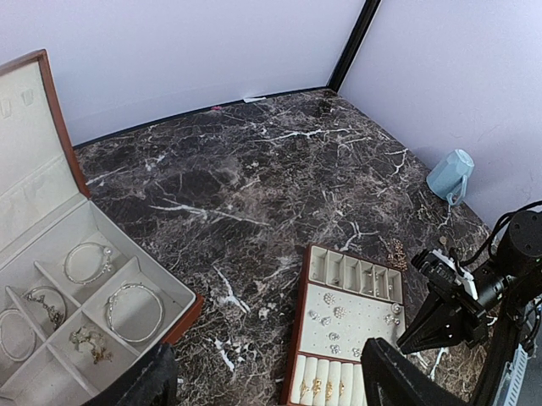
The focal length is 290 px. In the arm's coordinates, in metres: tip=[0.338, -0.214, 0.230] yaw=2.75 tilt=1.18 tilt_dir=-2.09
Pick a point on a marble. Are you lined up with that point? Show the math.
Marble: at (224, 190)
Spot straight below the gripper: (209, 397)
Error right in the image ≈ -0.005 m (as if seen from straight overhead; perspective puts the point's pixel right of the landing spot)
Error up in the image ≈ 0.288 m
Image right, in the arm's axes = (cos(yaw), sin(yaw)) = (cos(2.75), sin(2.75)) = (-0.924, 0.382)
Image up, in the arm's axes = (-sin(yaw), cos(yaw)) = (-0.382, -0.924)
Move = error right × image right + error up × image up = -0.005 × (-0.924, 0.382) + 0.288 × (-0.382, -0.924) = (-0.105, -0.268) m
Goal = tip + move = (0.338, -0.214) + (-0.105, -0.268) = (0.233, -0.482) m
Distance to move = √((-0.105)² + (-0.268)²) = 0.288 m
Lined up (within 0.02 m)? 0.288 ≥ 0.02, so no
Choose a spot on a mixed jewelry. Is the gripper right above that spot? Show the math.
Mixed jewelry: at (106, 266)
Spot straight below the gripper: (209, 397)
Error right in the image ≈ -0.134 m
Error up in the image ≈ 0.125 m
Image right, in the arm's axes = (cos(yaw), sin(yaw)) = (cos(2.75), sin(2.75)) = (-0.924, 0.382)
Image up, in the arm's axes = (-sin(yaw), cos(yaw)) = (-0.382, -0.924)
Move = error right × image right + error up × image up = -0.134 × (-0.924, 0.382) + 0.125 × (-0.382, -0.924) = (0.076, -0.167) m
Goal = tip + move = (0.338, -0.214) + (0.076, -0.167) = (0.414, -0.381) m
Distance to move = √(0.076² + (-0.167)²) = 0.183 m
Lined up (within 0.02 m)? 0.183 ≥ 0.02, so no
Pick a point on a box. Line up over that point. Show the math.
Box: at (49, 215)
Spot straight below the gripper: (209, 397)
Error right in the image ≈ -0.204 m
Error up in the image ≈ 0.145 m
Image right, in the arm's axes = (cos(yaw), sin(yaw)) = (cos(2.75), sin(2.75)) = (-0.924, 0.382)
Image up, in the arm's axes = (-sin(yaw), cos(yaw)) = (-0.382, -0.924)
Move = error right × image right + error up × image up = -0.204 × (-0.924, 0.382) + 0.145 × (-0.382, -0.924) = (0.133, -0.212) m
Goal = tip + move = (0.338, -0.214) + (0.133, -0.212) = (0.471, -0.426) m
Distance to move = √(0.133² + (-0.212)²) = 0.250 m
Already lined up (within 0.02 m)? 0.250 ≥ 0.02, so no
